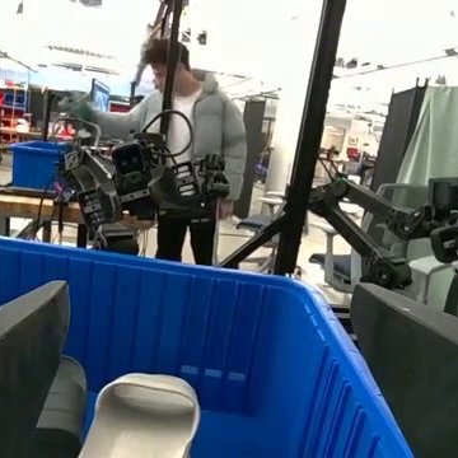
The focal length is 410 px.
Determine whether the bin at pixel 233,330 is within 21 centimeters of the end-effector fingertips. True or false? False.
